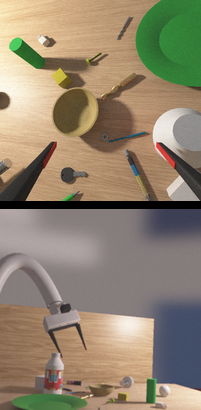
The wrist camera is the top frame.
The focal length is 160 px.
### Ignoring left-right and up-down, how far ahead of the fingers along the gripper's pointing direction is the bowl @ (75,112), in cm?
17.0 cm.

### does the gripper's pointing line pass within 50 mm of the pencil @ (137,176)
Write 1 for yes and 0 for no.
0

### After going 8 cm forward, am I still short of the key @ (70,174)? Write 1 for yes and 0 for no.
1

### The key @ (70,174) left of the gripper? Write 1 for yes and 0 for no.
1

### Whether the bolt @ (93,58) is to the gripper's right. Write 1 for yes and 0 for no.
0

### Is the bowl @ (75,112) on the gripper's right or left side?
Left.

